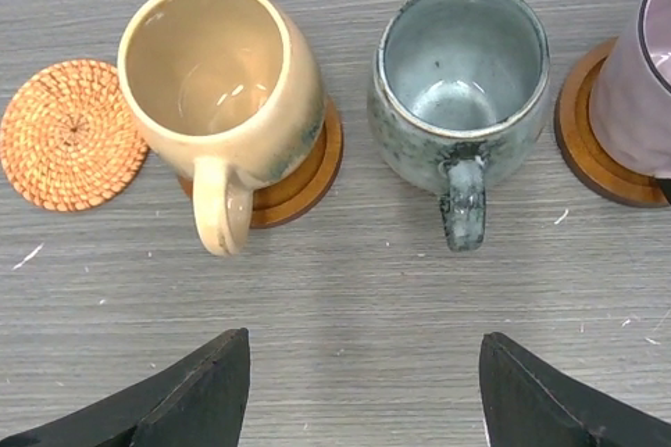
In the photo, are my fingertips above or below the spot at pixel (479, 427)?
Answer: Above
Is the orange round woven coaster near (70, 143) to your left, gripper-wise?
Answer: Yes
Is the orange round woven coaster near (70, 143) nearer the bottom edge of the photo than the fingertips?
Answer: No
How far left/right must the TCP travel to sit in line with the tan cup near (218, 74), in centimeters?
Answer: 8.6 cm left
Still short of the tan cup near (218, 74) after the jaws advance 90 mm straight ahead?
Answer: Yes
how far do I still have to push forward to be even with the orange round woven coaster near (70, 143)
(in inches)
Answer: About 8.5 in
